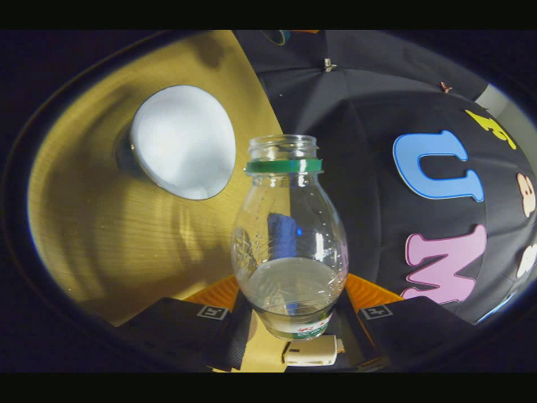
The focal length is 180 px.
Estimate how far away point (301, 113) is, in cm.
54.7
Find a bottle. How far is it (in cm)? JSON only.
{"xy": [290, 258], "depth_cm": 8.4}
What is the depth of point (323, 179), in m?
0.685
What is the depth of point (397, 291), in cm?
44.7
